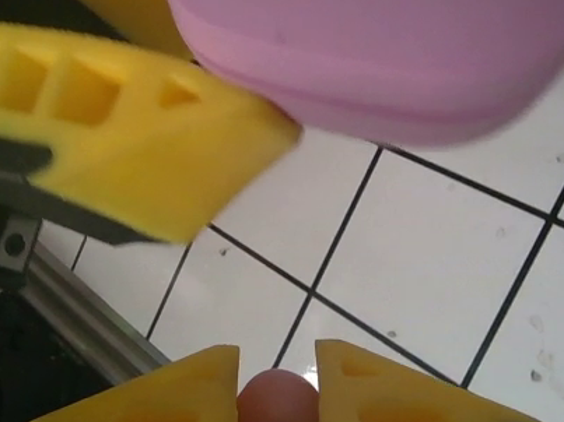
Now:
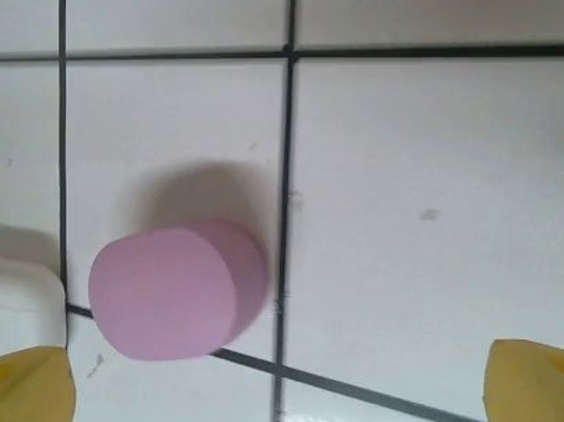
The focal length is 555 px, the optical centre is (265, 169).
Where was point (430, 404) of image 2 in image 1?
out of view
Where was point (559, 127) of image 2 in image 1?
out of view
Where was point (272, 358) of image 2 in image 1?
out of view
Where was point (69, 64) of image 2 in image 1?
out of view
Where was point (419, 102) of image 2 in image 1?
out of view
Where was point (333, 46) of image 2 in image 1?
out of view
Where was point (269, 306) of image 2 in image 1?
out of view
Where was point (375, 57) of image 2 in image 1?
out of view
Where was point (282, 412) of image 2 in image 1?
out of view
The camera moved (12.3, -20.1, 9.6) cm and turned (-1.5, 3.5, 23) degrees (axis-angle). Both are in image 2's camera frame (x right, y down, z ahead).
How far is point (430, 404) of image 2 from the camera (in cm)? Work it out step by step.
Match in image 1: out of view, so can't triangulate
Estimated depth ≈ 15.4 cm
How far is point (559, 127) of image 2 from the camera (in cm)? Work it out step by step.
Match in image 1: out of view, so can't triangulate
Estimated depth ≈ 13.3 cm
